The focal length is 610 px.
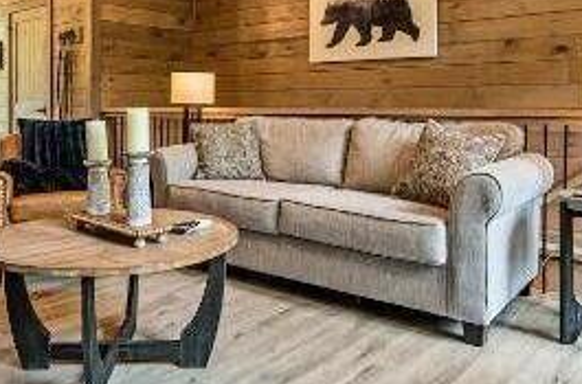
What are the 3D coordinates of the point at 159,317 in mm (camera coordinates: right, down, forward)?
(-586, 537, 2787)

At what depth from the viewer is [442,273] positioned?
8.51ft

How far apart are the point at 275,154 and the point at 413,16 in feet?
5.55

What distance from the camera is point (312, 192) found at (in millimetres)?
3269

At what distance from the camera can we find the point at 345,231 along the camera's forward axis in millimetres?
2791

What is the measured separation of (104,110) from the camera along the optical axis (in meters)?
5.20

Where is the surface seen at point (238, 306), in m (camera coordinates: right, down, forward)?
(-0.25, 0.52, 2.98)

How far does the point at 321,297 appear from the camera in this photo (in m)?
3.12

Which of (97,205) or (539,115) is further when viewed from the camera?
(539,115)

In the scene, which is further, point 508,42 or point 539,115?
point 508,42

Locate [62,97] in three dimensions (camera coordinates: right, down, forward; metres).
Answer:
(-2.09, -0.88, 5.47)

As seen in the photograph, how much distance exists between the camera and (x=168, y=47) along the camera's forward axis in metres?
5.74

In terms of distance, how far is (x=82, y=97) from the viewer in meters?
5.27

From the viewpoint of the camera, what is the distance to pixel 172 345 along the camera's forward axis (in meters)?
2.30

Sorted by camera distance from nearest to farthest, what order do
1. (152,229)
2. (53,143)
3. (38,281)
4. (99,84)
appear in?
(152,229) < (38,281) < (53,143) < (99,84)

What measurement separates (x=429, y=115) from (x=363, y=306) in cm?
140

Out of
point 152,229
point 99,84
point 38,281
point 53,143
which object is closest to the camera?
point 152,229

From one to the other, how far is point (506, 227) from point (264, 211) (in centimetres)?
113

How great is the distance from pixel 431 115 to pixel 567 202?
1.35 meters

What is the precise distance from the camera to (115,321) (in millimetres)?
2731

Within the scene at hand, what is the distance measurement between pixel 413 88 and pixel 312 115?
0.81 m

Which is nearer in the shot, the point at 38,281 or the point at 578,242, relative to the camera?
the point at 38,281

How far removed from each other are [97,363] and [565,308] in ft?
5.91
